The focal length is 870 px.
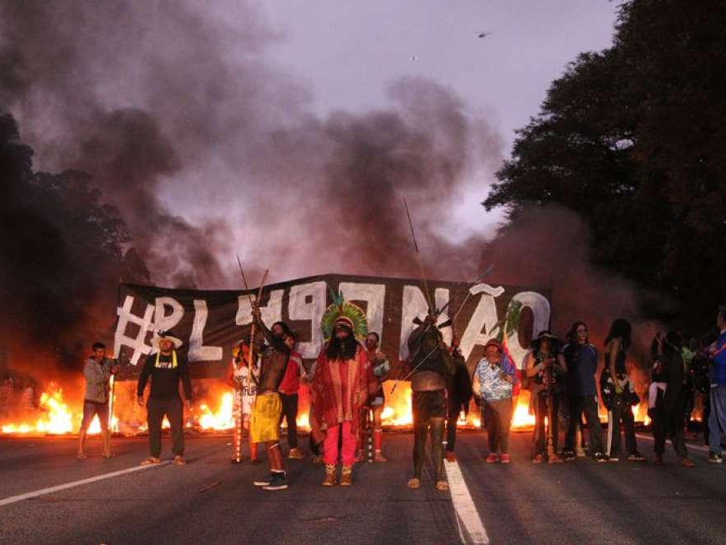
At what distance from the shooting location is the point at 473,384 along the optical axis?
1330 centimetres

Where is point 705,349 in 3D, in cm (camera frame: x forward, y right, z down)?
(1292, 504, 113)

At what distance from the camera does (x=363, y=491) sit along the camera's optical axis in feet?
29.6

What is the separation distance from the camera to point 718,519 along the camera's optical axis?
7.22 meters

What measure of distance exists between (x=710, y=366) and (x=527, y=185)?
24.6 metres

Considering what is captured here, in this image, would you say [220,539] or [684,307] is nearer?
[220,539]

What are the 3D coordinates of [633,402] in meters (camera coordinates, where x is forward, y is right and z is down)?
(13.33, 4.11, 1.97)

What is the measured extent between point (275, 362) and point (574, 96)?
2892 cm

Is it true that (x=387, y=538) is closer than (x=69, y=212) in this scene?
Yes

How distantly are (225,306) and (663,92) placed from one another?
12.4 m

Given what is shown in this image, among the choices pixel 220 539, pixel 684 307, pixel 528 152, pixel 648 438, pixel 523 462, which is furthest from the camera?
pixel 528 152

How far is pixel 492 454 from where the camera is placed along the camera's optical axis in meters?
12.5

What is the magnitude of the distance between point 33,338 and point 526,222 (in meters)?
19.4

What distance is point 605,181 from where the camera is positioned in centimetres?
3480

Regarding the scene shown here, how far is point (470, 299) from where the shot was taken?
20399 millimetres

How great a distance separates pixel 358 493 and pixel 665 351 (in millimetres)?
5755

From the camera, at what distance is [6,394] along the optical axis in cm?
2254

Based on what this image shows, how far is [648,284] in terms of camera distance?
3052 centimetres

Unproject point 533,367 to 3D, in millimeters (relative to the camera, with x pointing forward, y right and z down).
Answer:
(12881, 2512, 1395)

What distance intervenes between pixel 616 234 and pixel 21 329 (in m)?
21.3

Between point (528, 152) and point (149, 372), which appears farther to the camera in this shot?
point (528, 152)

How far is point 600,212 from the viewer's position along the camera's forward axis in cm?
3138

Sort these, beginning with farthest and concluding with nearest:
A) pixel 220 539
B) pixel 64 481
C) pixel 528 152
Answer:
pixel 528 152, pixel 64 481, pixel 220 539
